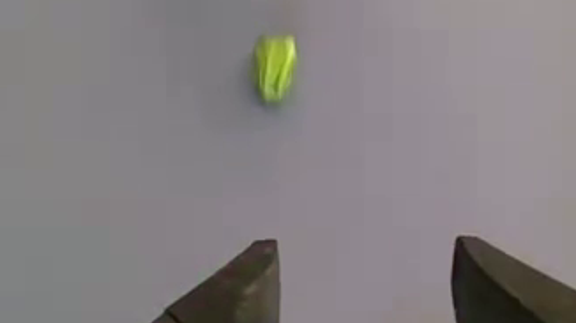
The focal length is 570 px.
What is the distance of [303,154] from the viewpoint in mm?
305

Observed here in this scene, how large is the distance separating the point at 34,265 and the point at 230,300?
0.712 ft

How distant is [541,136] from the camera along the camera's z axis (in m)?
0.318

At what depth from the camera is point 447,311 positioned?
0.858ft

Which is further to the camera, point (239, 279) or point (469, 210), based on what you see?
point (469, 210)

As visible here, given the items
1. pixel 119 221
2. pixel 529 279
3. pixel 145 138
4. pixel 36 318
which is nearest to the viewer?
pixel 529 279

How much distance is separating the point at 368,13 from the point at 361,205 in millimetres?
139

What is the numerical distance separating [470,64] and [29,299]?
27.0cm

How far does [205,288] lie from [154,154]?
0.737ft

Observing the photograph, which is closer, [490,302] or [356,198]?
[490,302]

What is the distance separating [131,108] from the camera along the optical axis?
0.316 m

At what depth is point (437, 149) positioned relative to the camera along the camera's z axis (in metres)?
0.310

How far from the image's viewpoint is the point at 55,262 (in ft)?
0.877

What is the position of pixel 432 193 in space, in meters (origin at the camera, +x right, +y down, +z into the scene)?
(0.075, 0.016, 0.295)

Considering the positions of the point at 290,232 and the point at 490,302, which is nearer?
the point at 490,302

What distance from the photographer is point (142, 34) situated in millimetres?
346

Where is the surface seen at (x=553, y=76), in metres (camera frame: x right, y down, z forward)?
(0.161, -0.051, 0.343)

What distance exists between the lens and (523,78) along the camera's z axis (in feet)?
1.118

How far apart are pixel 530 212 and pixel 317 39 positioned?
158mm

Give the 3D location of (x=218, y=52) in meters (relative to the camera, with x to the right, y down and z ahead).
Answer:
(-0.040, -0.064, 0.341)

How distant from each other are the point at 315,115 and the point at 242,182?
0.191ft

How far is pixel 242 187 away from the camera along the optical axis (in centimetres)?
29.2

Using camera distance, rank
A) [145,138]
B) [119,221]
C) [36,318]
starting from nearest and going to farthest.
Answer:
[36,318] < [119,221] < [145,138]
